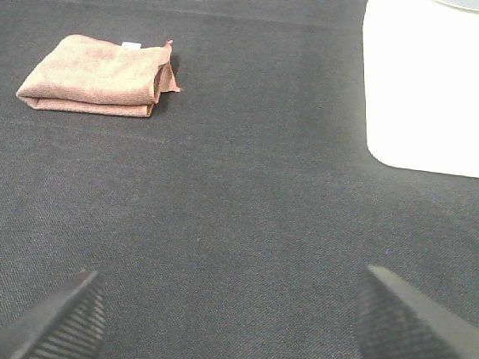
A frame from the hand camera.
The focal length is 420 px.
Input: Say the white bin at (433,51) is blown leftward. Does it drift toward the middle or the edge of the image?
Output: the middle
Input: Suppose the white bin at (433,51) and a cup placed at the exact middle of the image trade positions. Which way does the cup travel, left or right?
Output: right
